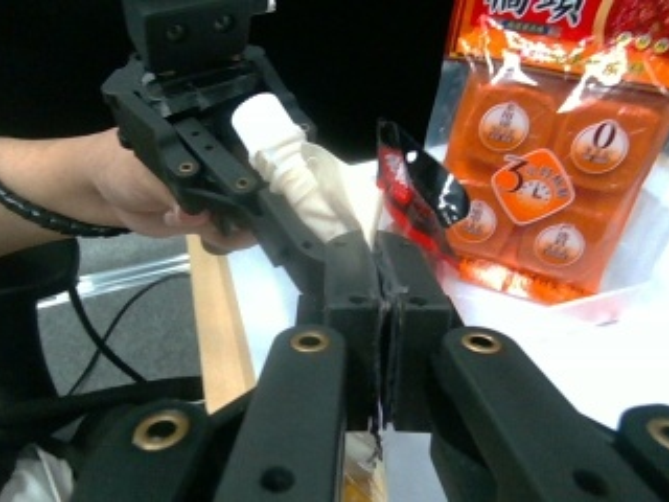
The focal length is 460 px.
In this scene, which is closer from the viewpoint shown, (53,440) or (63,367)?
(53,440)

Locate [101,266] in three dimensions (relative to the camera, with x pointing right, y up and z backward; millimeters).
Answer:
(-753, -51, -1444)

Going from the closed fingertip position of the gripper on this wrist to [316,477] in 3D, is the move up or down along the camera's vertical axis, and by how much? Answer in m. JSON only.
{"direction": "down", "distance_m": 0.017}

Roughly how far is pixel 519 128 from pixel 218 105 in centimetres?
24.7

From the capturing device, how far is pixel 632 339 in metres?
0.355

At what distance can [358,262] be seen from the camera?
3.71 inches

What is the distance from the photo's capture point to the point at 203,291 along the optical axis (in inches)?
17.55

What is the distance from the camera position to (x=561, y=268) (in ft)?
1.217

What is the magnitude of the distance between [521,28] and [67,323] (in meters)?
1.385

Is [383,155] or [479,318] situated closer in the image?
[383,155]

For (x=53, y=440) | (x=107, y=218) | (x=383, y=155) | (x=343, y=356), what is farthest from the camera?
(x=53, y=440)

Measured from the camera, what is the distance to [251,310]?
402 mm

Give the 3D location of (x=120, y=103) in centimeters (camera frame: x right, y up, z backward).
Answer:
(-8.7, 6.0, -18.2)

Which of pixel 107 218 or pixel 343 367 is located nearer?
pixel 343 367

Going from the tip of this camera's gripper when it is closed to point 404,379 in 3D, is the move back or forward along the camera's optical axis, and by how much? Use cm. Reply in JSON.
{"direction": "back", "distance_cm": 3.2}

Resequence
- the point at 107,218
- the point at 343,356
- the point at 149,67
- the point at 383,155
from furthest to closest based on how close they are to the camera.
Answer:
the point at 383,155 > the point at 107,218 > the point at 149,67 > the point at 343,356

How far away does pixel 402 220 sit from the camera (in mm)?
329

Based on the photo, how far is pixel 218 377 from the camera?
14.55 inches

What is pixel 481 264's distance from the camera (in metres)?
0.399

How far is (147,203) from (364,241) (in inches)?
6.31

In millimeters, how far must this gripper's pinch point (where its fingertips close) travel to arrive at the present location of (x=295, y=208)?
45

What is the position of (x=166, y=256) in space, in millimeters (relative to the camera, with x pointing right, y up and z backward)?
(-549, -17, -1469)

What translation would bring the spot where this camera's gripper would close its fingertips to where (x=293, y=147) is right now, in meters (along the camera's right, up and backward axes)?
(-0.019, 0.040, -0.037)

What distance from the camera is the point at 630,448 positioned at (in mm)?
54

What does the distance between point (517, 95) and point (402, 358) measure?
318mm

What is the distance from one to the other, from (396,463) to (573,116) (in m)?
0.273

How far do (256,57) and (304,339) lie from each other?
0.556 ft
